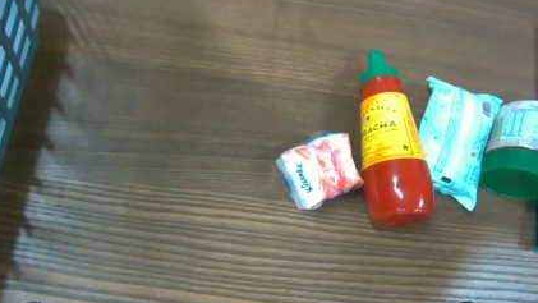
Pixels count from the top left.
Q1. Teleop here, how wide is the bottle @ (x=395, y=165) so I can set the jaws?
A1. around 50 millimetres

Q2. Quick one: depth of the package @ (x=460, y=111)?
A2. around 427 millimetres

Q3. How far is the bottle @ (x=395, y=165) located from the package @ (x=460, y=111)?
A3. around 120 millimetres

